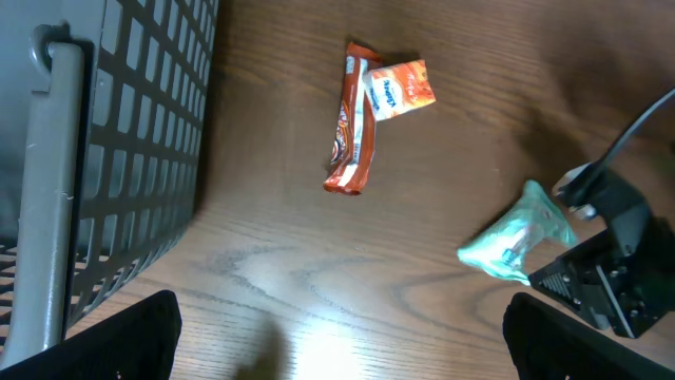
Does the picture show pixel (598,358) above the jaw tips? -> no
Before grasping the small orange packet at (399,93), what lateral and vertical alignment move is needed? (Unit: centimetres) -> right: 6.3 centimeters / up: 0.4 centimeters
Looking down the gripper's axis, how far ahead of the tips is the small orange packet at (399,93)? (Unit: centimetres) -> 30.2 centimeters
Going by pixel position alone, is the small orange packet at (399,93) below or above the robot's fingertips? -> above
